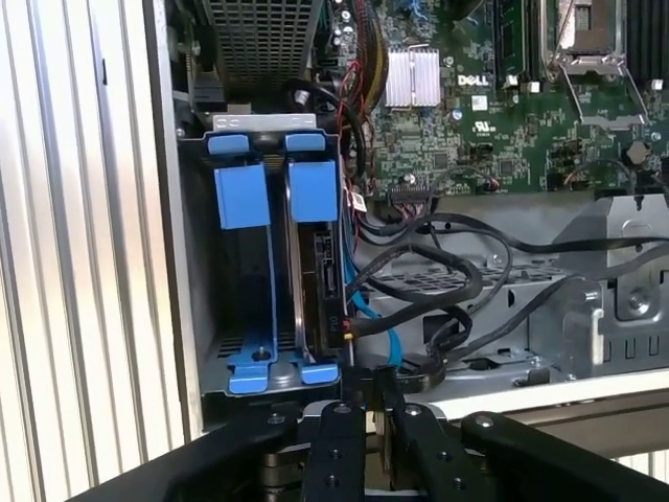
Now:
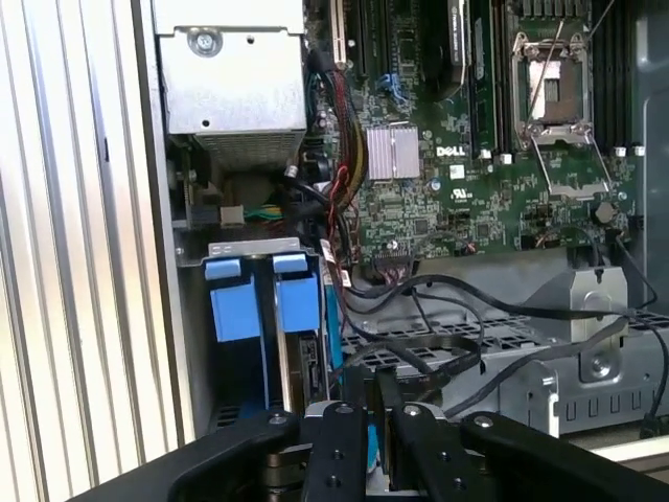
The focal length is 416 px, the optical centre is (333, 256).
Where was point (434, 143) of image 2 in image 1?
[455, 71]
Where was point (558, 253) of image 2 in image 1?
[585, 197]
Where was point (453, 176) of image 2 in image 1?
[475, 107]
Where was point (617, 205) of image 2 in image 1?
[650, 145]
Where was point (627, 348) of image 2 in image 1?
[667, 285]
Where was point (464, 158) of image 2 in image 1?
[487, 88]
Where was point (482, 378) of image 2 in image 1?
[510, 310]
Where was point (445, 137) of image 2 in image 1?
[468, 65]
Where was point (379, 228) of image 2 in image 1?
[396, 160]
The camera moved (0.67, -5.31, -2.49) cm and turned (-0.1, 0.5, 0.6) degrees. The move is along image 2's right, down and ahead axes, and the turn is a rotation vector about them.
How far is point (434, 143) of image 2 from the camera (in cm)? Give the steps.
Same point in image 1: (455, 71)
Lens distortion: small
Corrected for the turn = (455, 71) rotated by (0.1, -0.5, -0.6) degrees = (449, 69)
Parallax in y = 69 - 143 = -74 px
Pixels from centre = 69 - 256 = -187 px
Depth = (focal length * move down - pixels from centre * move ahead) / parallax = (416 * (-5.31) - (-187) * (-2.49)) / (-74) = (-2208.96 - 465.63) / (-74) = -2674.59 / (-74) = 36.1 cm
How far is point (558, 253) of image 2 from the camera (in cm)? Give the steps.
Same point in image 1: (585, 197)
Lens distortion: small
Corrected for the turn = (585, 197) rotated by (0.1, -0.5, -0.6) degrees = (579, 194)
Parallax in y = 194 - 253 = -59 px
Pixels from centre = 194 - 256 = -62 px
Depth = (focal length * move down - pixels from centre * move ahead) / parallax = (416 * (-5.31) - (-62) * (-2.49)) / (-59) = (-2208.96 - 154.38) / (-59) = -2363.34 / (-59) = 40.1 cm
